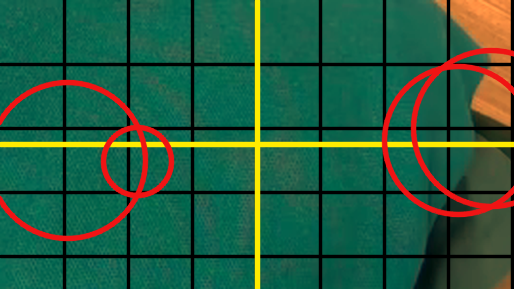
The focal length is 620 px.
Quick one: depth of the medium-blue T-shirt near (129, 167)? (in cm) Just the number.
19.7
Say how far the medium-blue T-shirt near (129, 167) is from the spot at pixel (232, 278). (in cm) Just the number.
4.8
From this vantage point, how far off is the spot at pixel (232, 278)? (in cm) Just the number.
18.7
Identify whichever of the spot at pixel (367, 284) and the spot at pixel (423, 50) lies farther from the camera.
spot at pixel (423, 50)
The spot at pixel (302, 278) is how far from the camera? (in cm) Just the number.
19.0
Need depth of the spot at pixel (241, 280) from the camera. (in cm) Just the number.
18.7
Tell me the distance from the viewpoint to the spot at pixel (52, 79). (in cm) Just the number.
20.8
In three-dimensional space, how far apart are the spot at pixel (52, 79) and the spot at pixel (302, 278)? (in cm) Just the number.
10.4
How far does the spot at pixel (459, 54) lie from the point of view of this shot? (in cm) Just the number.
25.8
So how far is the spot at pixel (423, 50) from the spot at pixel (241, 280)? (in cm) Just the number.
11.5
